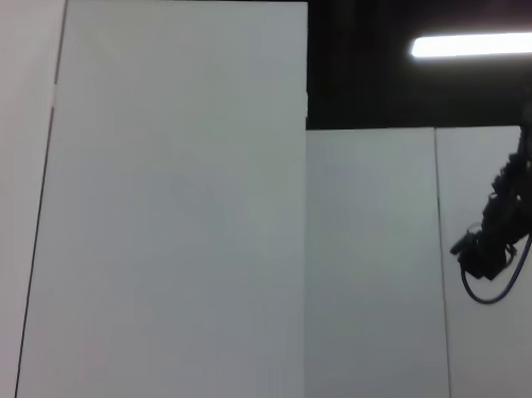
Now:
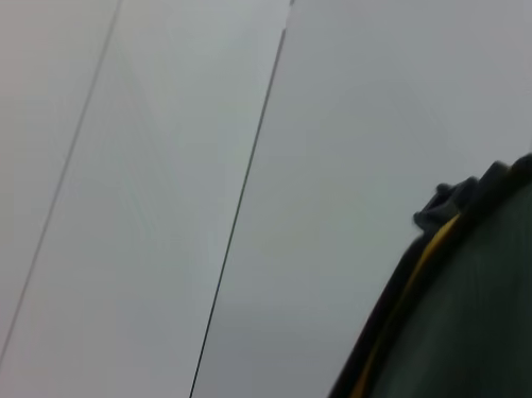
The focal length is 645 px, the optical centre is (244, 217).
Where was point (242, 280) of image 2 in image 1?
[41, 389]
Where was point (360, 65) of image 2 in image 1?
[137, 142]
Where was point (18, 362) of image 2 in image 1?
out of view
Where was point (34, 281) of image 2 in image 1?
out of view
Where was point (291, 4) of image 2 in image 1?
[56, 81]
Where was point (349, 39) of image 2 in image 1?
[122, 116]
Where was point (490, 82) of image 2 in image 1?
[260, 152]
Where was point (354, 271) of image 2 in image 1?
[158, 358]
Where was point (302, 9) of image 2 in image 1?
[68, 86]
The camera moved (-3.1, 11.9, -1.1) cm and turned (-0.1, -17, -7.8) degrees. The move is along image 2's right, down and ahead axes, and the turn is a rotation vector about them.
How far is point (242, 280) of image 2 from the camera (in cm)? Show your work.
In image 1: (41, 389)
Lens distortion: small
Without the rotation = (41, 389) rotated by (0.1, 17, 7.8) degrees = (218, 364)
Disparity in y = 364 - 280 = 84 px
Pixels from centre = 364 - 217 = 147 px
Depth = (focal length × move down - pixels from centre × move ahead) / disparity = (645 × 11.9 - 147 × (-1.1)) / 84 = (7675.5 - (-161.7)) / 84 = 7837.2 / 84 = 93.3 cm
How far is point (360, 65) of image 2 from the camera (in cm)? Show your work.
In image 1: (137, 142)
Lens distortion: small
Without the rotation = (137, 142) rotated by (0.1, 17, 7.8) degrees = (341, 140)
Disparity in y = 140 - 65 = 75 px
Pixels from centre = 140 - 217 = -77 px
Depth = (focal length × move down - pixels from centre × move ahead) / disparity = (645 × 11.9 - (-77) × (-1.1)) / 75 = (7675.5 - 84.7) / 75 = 7590.8 / 75 = 101.2 cm
